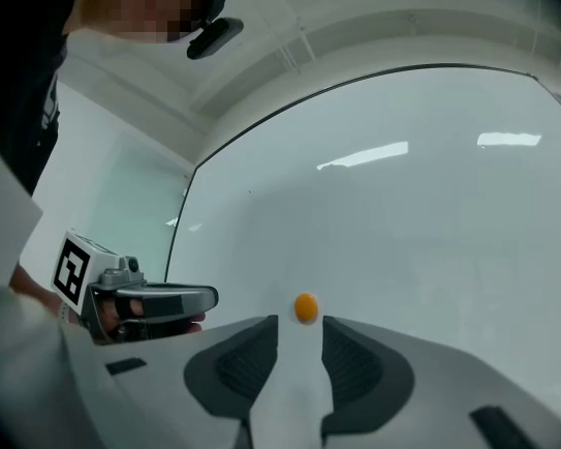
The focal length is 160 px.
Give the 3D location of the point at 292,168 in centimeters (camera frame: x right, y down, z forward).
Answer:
(2.1, -10.0, 26.9)

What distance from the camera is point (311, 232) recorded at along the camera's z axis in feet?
0.669

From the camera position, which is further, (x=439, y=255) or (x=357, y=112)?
(x=357, y=112)

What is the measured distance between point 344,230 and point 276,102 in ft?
4.833

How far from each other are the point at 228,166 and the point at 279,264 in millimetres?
344

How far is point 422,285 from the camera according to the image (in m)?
0.109

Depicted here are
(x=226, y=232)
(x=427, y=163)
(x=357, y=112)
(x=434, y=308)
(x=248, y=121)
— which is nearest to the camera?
(x=434, y=308)

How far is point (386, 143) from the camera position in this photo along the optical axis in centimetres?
18.0

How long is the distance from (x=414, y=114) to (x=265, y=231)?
1.012 ft

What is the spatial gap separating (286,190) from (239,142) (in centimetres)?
31.4

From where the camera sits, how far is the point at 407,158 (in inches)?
6.17

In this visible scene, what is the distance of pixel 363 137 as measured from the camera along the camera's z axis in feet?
0.678

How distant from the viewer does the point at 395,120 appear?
0.599 ft

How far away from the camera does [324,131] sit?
25.7cm

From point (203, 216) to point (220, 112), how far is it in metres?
2.433

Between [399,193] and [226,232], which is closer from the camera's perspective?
[399,193]

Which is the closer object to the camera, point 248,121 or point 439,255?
point 439,255

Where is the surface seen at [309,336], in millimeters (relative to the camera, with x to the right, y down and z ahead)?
(32, 132, 155)

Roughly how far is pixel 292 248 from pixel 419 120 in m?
0.274

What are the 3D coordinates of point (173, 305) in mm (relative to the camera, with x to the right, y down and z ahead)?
(-98, 70, 116)

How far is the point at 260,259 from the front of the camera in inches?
9.46

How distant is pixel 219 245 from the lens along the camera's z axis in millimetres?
322

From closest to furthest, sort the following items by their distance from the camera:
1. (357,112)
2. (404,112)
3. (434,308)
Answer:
(434,308)
(404,112)
(357,112)
